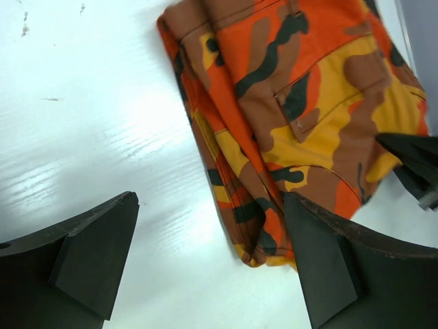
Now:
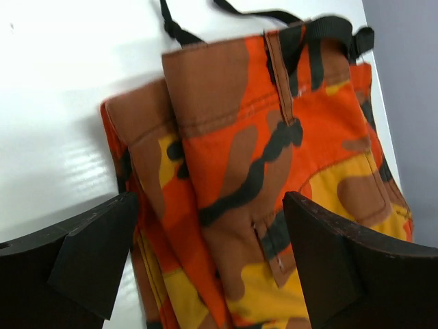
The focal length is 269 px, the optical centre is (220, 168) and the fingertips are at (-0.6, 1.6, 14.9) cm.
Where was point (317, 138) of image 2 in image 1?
[321, 27]
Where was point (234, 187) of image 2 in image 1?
[257, 65]
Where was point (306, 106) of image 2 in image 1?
[309, 0]
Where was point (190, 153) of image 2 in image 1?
[222, 41]
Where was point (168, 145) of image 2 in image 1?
[206, 40]
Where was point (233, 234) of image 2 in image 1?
[260, 102]
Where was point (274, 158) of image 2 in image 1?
[285, 42]
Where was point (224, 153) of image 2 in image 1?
[247, 38]
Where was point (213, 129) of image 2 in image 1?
[237, 20]
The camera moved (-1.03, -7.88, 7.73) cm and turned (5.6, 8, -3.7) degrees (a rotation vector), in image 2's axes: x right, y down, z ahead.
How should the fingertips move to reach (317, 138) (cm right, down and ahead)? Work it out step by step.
In image 1: (321, 27)
Lens distortion: small
Corrected for the turn = (321, 27) rotated by (-5.6, -8, 3.7) degrees = (284, 69)
Parallax in y = 69 - 138 = -69 px
Pixels from centre = 69 - 168 = -99 px
Depth = (focal length × move down - pixels from centre × move ahead) / parallax = (269 × (-7.88) - (-99) × 7.73) / (-69) = (-2119.72 - (-765.27)) / (-69) = -1354.45 / (-69) = 19.6 cm
Right of the camera = (x - centre x) × depth / focal length = (317 - 220) × 19.6 / 269 = 7.1 cm
Down from the camera = (y - centre y) × depth / focal length = (138 - 168) × 19.6 / 269 = -2.2 cm
Offset = (right, down, depth) - fingertips = (7.1, -2.2, 19.6) - (-0.6, 1.6, 14.9) = (7.7, -3.8, 4.7) cm
Would closing now pinch that exact spot? no
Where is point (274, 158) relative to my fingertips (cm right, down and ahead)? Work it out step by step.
In image 1: (285, 42)
Lens distortion: small
Corrected for the turn = (285, 42) rotated by (-5.6, -8, 3.7) degrees = (251, 78)
Parallax in y = 78 - 158 = -80 px
Pixels from centre = 78 - 168 = -90 px
Depth = (focal length × move down - pixels from centre × move ahead) / parallax = (269 × (-7.88) - (-90) × 7.73) / (-80) = (-2119.72 - (-695.7)) / (-80) = -1424.02 / (-80) = 17.8 cm
Right of the camera = (x - centre x) × depth / focal length = (274 - 220) × 17.8 / 269 = 3.6 cm
Down from the camera = (y - centre y) × depth / focal length = (158 - 168) × 17.8 / 269 = -0.7 cm
Offset = (right, down, depth) - fingertips = (3.6, -0.7, 17.8) - (-0.6, 1.6, 14.9) = (4.2, -2.3, 2.9) cm
Would closing now pinch that exact spot? no
